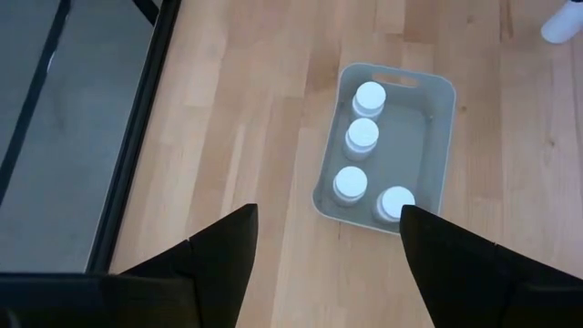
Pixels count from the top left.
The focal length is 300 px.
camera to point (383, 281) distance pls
About 38.1cm
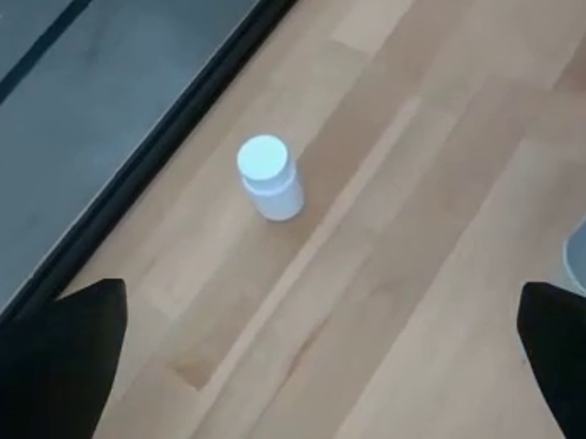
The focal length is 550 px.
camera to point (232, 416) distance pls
About 38.5cm
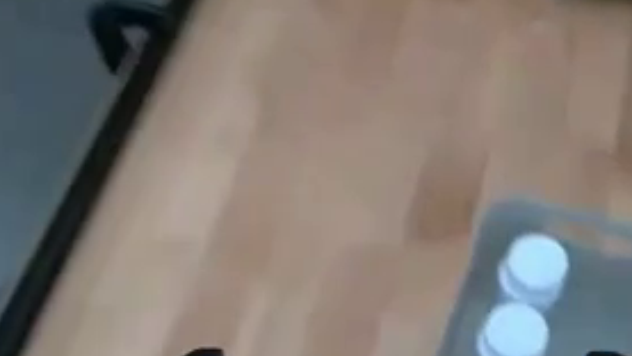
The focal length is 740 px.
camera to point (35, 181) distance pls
About 171.0cm
